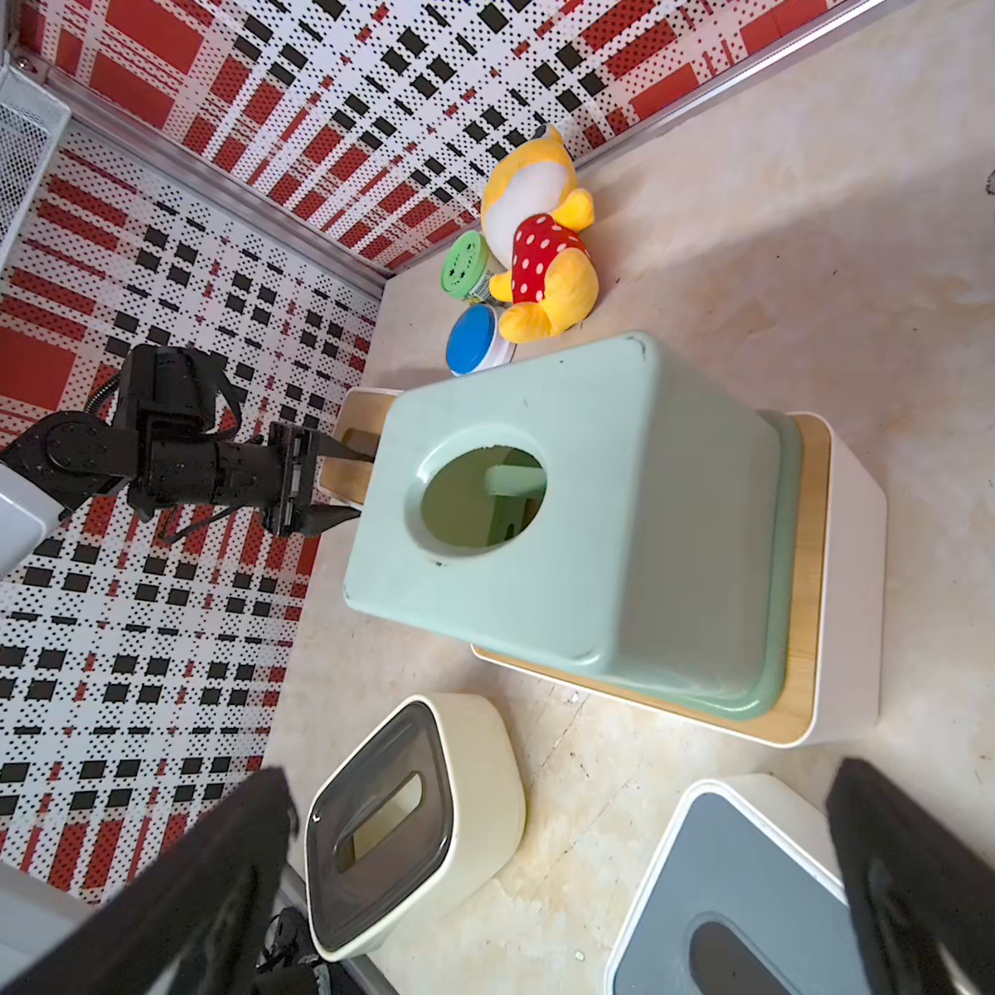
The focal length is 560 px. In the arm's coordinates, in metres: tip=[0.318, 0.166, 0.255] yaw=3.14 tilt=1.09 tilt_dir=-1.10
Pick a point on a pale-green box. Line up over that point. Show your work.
Pale-green box: pixel (573, 517)
Where the gripper would land: (900, 789)
Gap right in the picture ≈ -0.035 m
Gap up in the picture ≈ 0.076 m
Picture right, in the arm's axes = (cos(yaw), sin(yaw)) = (cos(3.14), sin(3.14)) = (-1.000, 0.002)
Picture up, in the arm's axes = (-sin(yaw), cos(yaw)) = (-0.002, -1.000)
Move = gap right · picture right + gap up · picture up = -0.035 · (-1.000, 0.002) + 0.076 · (-0.002, -1.000) = (0.035, -0.076) m
Goal = tip + move = (0.318, 0.166) + (0.035, -0.076) = (0.353, 0.090) m
Distance to move = √(0.035² + (-0.076)²) = 0.084 m
Lined up already (within 0.02 m)? 0.084 ≥ 0.02, so no
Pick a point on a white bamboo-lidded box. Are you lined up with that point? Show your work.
White bamboo-lidded box: pixel (840, 585)
Where the gripper would land: (900, 789)
Gap right in the picture ≈ 0.011 m, ignoring height (the point only appears left of the landing spot because of the viewpoint)
Gap up in the picture ≈ 0.072 m
Picture right, in the arm's axes = (cos(yaw), sin(yaw)) = (cos(3.14), sin(3.14)) = (-1.000, 0.002)
Picture up, in the arm's axes = (-sin(yaw), cos(yaw)) = (-0.002, -1.000)
Move = gap right · picture right + gap up · picture up = 0.011 · (-1.000, 0.002) + 0.072 · (-0.002, -1.000) = (-0.011, -0.072) m
Goal = tip + move = (0.318, 0.166) + (-0.011, -0.072) = (0.307, 0.094) m
Distance to move = √((-0.011)² + (-0.072)²) = 0.073 m
Lined up (within 0.02 m)? 0.073 ≥ 0.02, so no
